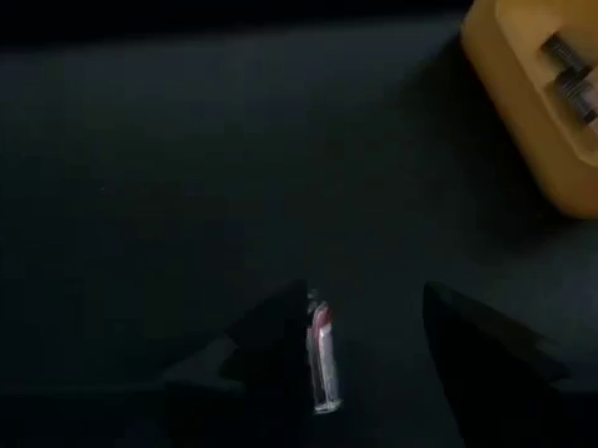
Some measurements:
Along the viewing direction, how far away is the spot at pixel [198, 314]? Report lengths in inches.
~6.2 inches
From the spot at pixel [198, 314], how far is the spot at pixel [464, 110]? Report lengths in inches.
~6.8 inches
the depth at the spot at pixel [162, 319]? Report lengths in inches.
~6.0 inches
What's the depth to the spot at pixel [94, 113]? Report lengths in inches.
~6.9 inches
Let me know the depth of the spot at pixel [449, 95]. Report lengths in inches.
~8.6 inches
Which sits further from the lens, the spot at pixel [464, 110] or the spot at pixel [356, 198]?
The spot at pixel [464, 110]
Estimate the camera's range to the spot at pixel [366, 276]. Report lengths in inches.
~6.9 inches
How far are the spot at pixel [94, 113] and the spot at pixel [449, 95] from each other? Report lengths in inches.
~7.0 inches
